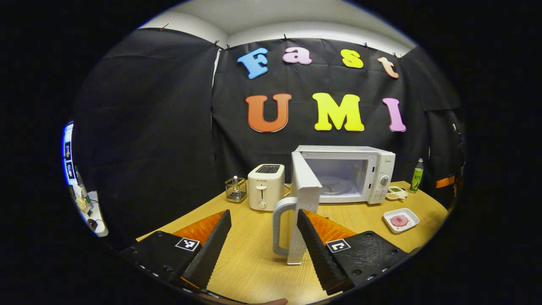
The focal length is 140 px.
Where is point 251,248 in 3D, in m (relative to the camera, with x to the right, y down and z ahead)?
(-0.045, 0.269, 0.263)

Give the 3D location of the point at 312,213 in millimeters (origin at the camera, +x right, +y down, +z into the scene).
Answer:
(45, 70, 125)

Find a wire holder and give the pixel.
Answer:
(236, 189)

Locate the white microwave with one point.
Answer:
(343, 173)

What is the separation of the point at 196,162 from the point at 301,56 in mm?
1162

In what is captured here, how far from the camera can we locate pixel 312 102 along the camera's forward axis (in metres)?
0.789

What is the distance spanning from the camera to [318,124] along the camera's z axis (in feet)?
2.601

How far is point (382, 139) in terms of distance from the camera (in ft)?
2.181

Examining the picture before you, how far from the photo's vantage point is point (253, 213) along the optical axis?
17.49 inches

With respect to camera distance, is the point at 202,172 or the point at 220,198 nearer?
the point at 220,198

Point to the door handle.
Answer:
(276, 227)

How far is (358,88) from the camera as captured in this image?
0.690m

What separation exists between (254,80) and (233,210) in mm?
925

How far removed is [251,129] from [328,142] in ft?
1.650

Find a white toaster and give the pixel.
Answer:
[266,192]

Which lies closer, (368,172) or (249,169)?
(368,172)

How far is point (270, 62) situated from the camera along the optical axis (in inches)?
31.85

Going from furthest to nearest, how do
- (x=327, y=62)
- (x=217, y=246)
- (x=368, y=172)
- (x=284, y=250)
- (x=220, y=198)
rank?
1. (x=327, y=62)
2. (x=220, y=198)
3. (x=368, y=172)
4. (x=284, y=250)
5. (x=217, y=246)

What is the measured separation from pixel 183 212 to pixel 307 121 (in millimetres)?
1039

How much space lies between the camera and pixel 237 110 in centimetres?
86.6

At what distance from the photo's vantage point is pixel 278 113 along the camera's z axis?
833mm
